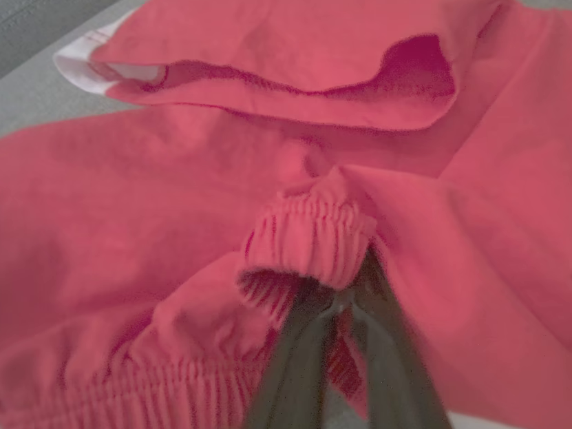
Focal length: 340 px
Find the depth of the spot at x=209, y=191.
Depth: 0.117 metres.
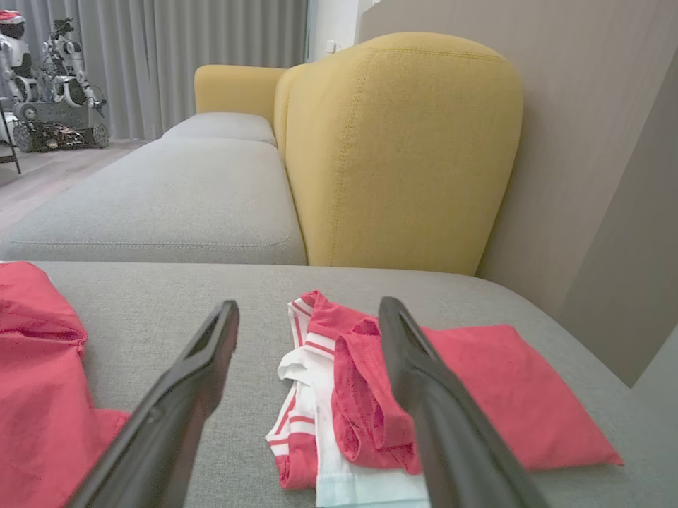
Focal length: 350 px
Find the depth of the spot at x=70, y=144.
Depth: 2.719 metres.
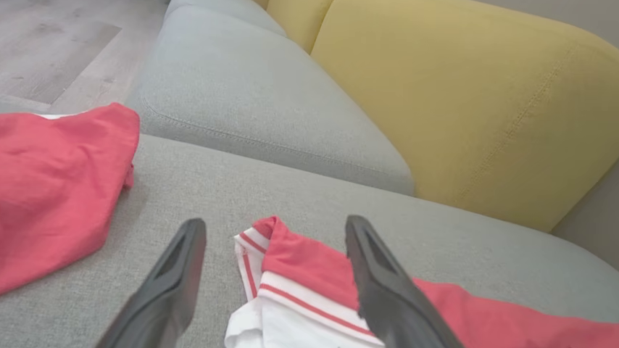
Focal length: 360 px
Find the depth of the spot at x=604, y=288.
Depth: 0.502 metres.
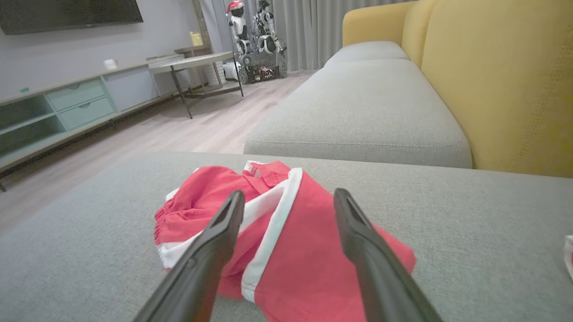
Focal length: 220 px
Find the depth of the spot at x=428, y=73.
Depth: 1.059 metres.
